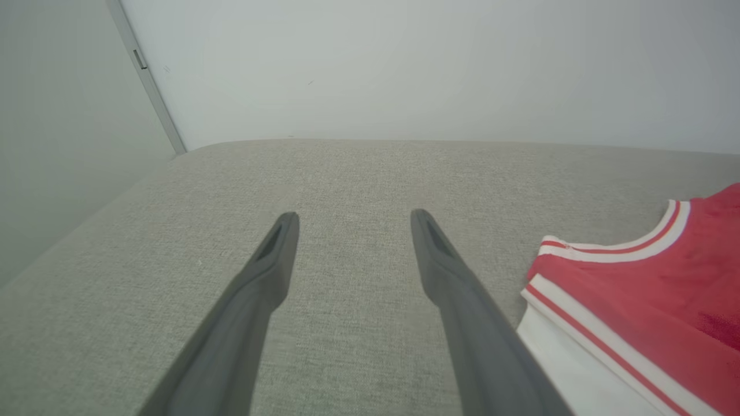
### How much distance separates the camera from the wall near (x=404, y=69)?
0.511 m

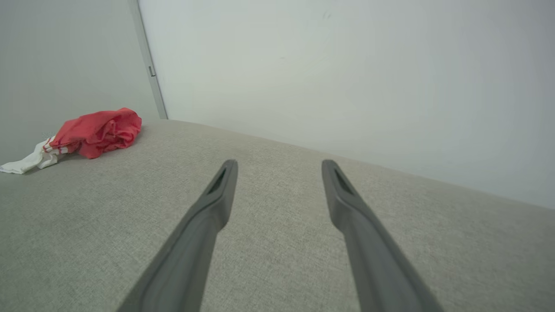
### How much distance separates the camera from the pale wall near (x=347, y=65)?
0.483 m

